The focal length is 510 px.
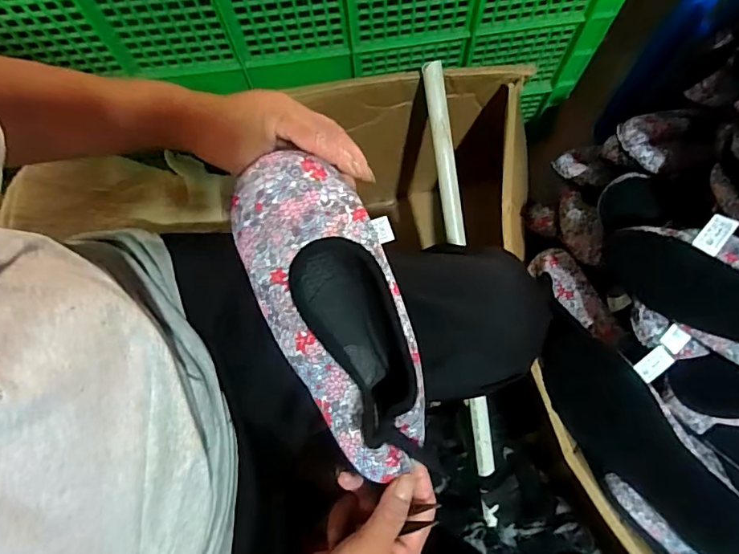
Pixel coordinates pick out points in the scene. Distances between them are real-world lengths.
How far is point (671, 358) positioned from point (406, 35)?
490 mm

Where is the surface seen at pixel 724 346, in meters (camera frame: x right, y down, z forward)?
(0.342, 0.067, 0.476)

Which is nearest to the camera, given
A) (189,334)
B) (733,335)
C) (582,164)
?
(189,334)

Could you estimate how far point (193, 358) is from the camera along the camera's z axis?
0.41 meters

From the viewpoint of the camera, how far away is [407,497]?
0.38 meters

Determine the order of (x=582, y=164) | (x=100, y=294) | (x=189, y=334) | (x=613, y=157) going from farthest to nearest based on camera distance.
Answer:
(x=582, y=164) > (x=613, y=157) > (x=189, y=334) > (x=100, y=294)

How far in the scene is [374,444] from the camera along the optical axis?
339 millimetres

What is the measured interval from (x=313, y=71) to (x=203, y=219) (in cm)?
25.5

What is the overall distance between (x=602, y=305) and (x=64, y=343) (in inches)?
22.01

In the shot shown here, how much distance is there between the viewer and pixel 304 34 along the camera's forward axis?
0.62 m

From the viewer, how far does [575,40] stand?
0.70m

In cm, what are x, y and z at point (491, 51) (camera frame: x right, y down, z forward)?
(17.1, -31.4, 70.0)

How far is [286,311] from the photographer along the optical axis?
36.6 centimetres

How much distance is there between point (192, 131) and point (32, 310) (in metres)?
0.17

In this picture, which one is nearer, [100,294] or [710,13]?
[100,294]

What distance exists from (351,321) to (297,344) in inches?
1.79

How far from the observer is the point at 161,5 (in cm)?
56.0

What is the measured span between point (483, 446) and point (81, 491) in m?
0.55

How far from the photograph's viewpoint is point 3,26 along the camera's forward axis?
22.21 inches

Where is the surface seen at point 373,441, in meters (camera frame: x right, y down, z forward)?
(0.003, 0.110, 0.338)

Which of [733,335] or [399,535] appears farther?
[733,335]

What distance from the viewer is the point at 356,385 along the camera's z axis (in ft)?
1.19

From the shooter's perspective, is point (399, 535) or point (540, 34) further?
point (540, 34)
